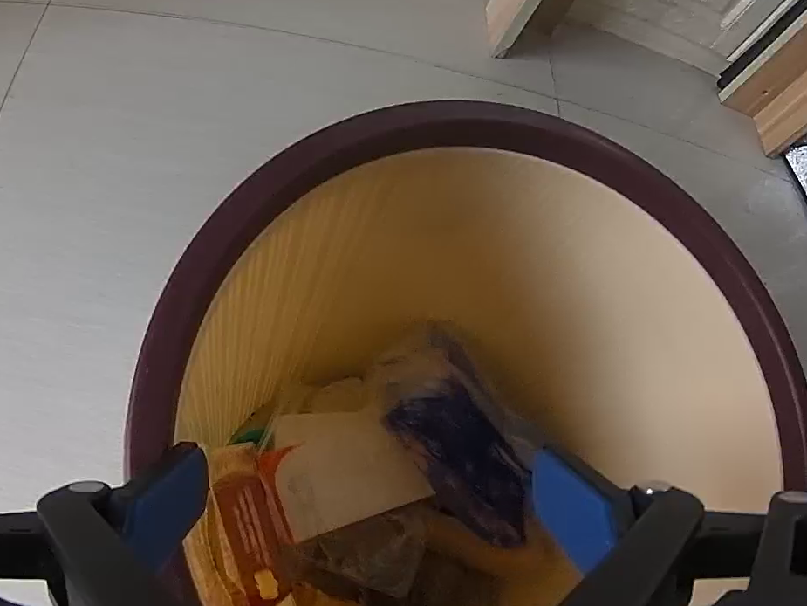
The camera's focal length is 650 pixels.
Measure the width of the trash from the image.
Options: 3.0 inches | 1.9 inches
3.0 inches
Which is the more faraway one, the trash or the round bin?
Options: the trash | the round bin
the trash
